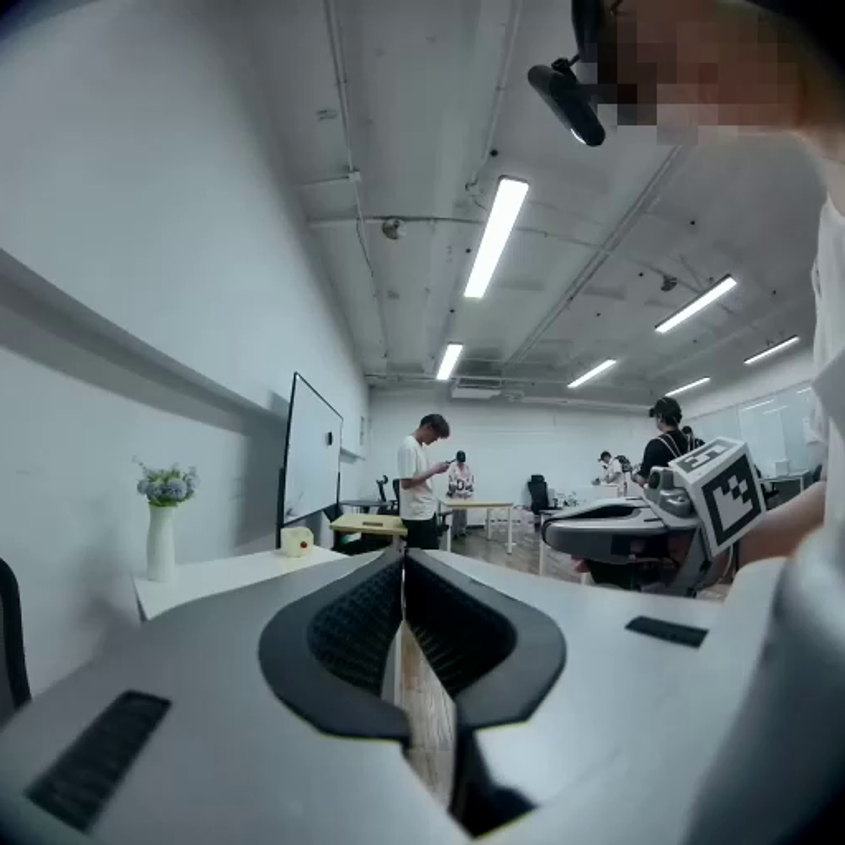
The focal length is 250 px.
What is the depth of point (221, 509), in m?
1.17
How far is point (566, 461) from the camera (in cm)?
536.7
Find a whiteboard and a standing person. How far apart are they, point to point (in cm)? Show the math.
Whiteboard: at (311, 454), depth ~ 178.7 cm
Standing person: at (421, 479), depth ~ 197.7 cm
Offset in the image plane ~ 86.9 cm
Depth offset = 197.7 - 178.7 = 19.0 cm
Distance = sqrt(offset in the image plane**2 + depth offset**2) = sqrt(86.9**2 + 19.0**2) = 89.0 cm
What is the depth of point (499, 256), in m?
1.88
